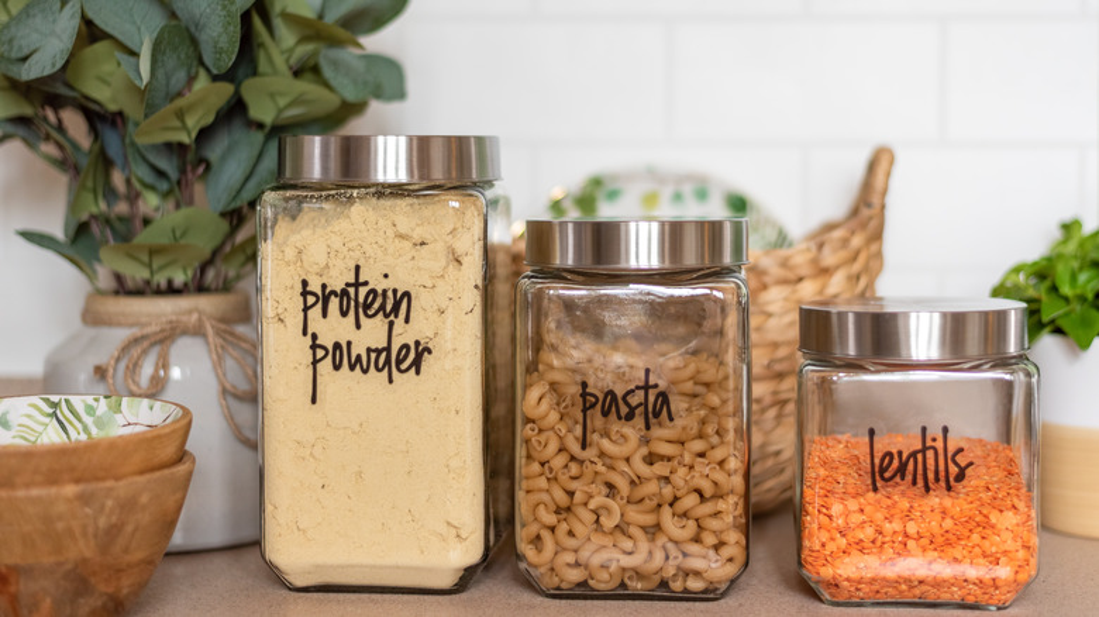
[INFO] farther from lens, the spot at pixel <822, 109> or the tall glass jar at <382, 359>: the spot at pixel <822, 109>
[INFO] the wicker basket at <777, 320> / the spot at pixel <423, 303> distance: 221 mm
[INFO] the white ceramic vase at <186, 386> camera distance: 938 mm
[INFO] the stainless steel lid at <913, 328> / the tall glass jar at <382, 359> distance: 272 mm
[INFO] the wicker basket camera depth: 949 mm
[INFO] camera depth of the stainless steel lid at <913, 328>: 830 mm
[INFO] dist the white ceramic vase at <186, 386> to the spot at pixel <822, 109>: 465 mm
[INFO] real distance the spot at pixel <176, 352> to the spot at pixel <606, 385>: 262 mm
